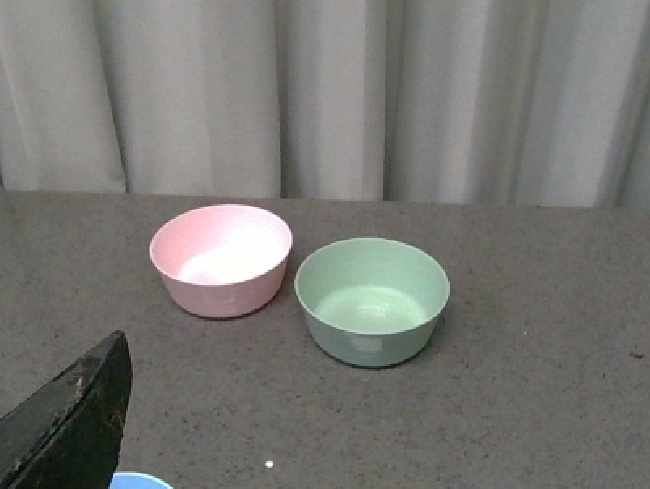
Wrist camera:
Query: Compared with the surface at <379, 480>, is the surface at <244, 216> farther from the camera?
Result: Yes.
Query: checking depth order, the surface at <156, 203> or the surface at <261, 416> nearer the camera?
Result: The surface at <261, 416>.
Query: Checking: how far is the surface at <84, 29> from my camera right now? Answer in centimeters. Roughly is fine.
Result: 61 centimetres.
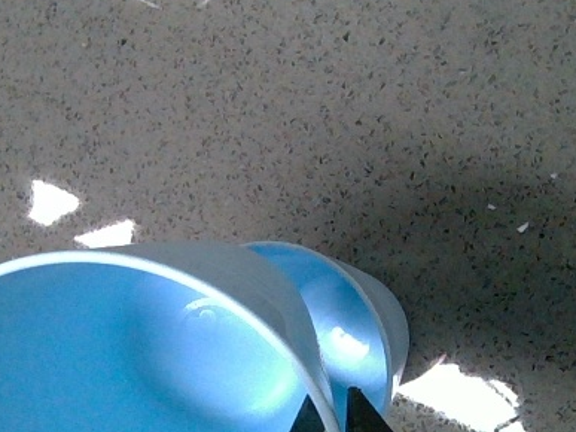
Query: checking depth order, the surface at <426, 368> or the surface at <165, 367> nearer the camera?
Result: The surface at <165, 367>.
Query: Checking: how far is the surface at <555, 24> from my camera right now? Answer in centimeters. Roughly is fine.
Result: 23 centimetres.
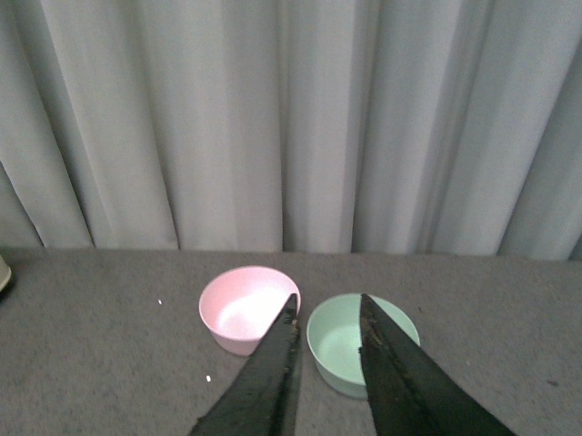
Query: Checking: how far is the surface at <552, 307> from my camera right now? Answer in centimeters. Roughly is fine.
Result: 48 centimetres.
